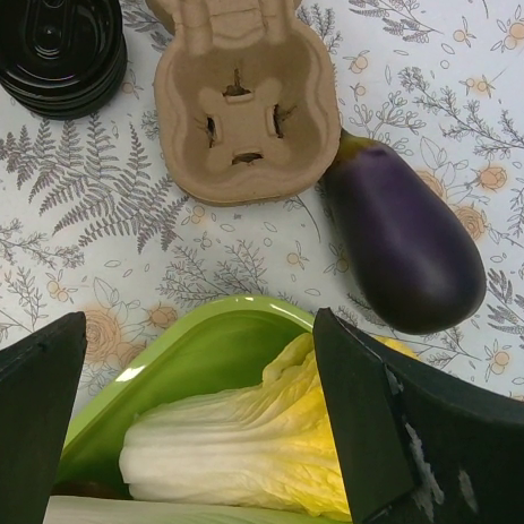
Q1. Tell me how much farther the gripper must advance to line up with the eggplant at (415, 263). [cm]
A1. 8.8 centimetres in the pointing direction.

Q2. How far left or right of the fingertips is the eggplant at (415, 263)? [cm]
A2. Approximately 12.6 centimetres right.

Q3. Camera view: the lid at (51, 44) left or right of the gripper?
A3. left

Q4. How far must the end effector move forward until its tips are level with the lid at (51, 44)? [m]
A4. Close to 0.200 metres.

